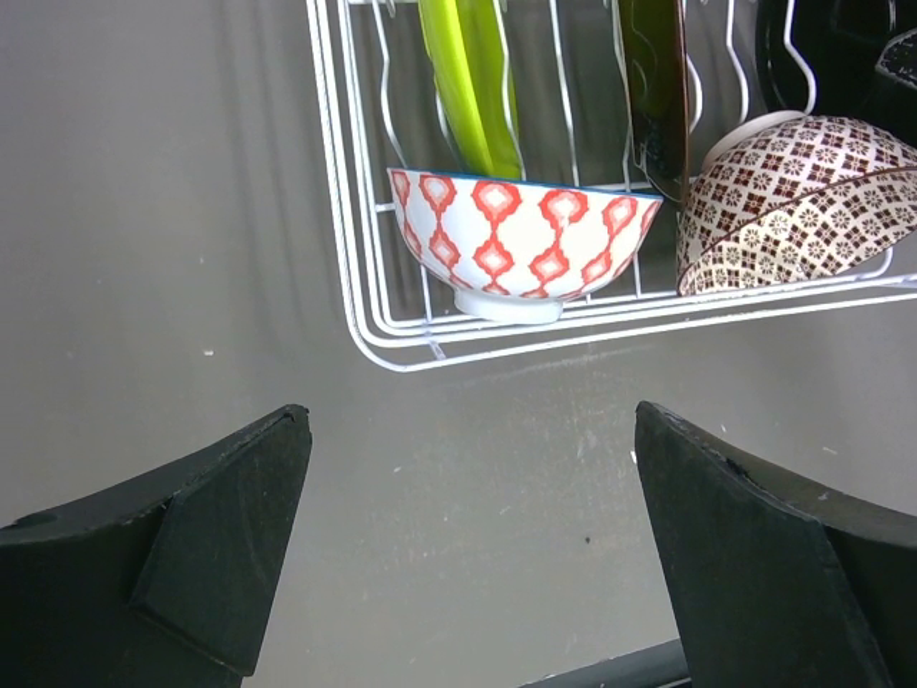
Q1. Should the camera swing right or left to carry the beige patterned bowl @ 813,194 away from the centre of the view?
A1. Left.

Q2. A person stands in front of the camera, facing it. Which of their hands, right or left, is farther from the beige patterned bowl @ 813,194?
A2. Right.

